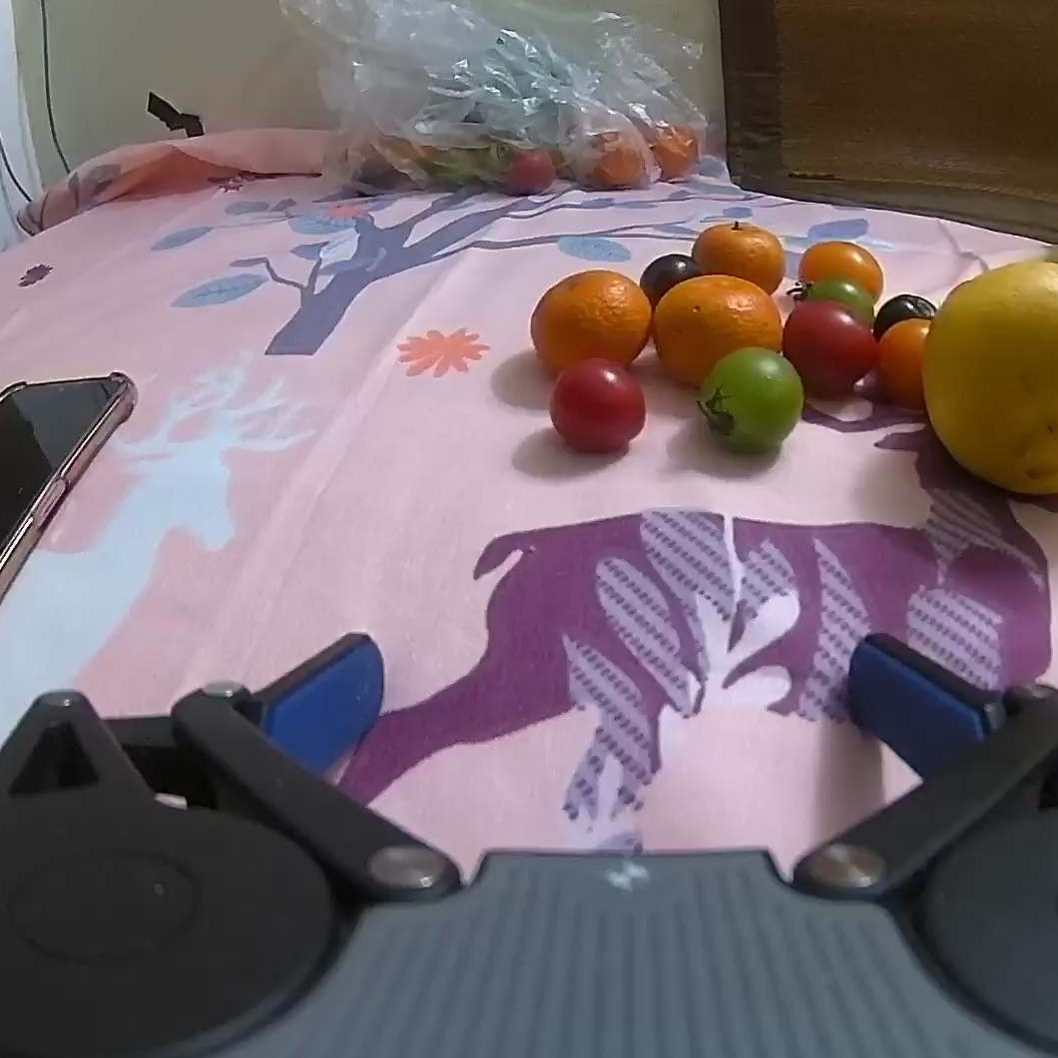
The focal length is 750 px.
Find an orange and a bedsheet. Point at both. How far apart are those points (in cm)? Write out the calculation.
Orange: at (705, 318), depth: about 22.3 cm
Bedsheet: at (616, 648), depth: about 16.1 cm
Gap in the image plane: about 8.9 cm
Depth gap = 22.3 - 16.1 = 6.2 cm
Straight-line distance = sqrt(gap in the image plane^2 + depth gap^2) = sqrt(8.9^2 + 6.2^2) = 10.8 cm
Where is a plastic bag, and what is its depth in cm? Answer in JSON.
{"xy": [449, 80], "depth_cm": 39.1}
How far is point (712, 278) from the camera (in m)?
0.233
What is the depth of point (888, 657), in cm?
12.4
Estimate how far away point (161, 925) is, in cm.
4.5
